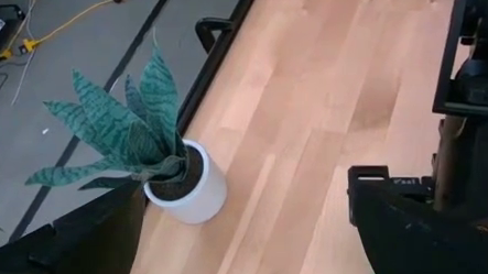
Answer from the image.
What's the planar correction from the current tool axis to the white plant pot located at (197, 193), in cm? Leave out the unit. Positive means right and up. (-2.1, -15.9)
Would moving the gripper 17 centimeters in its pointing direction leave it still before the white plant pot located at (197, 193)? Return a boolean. True
